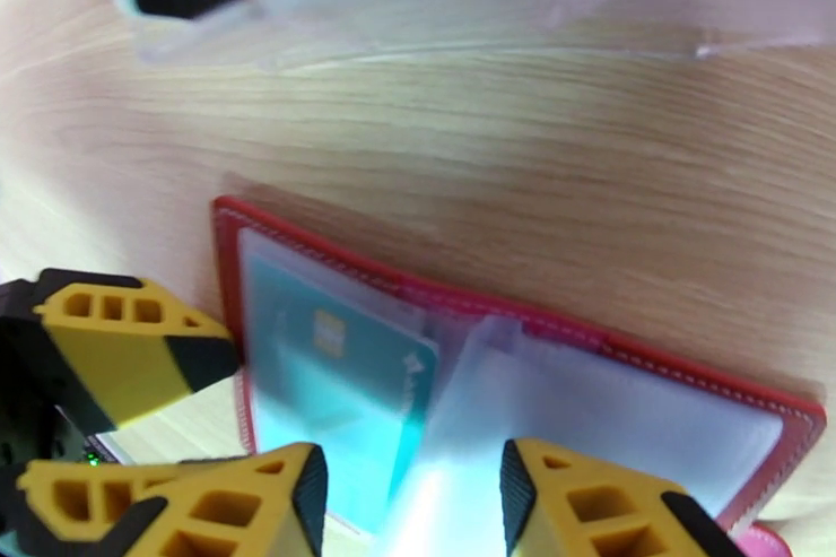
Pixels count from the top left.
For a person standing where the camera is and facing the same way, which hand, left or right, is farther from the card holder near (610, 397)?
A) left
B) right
A
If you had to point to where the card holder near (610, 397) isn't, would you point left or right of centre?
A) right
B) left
B
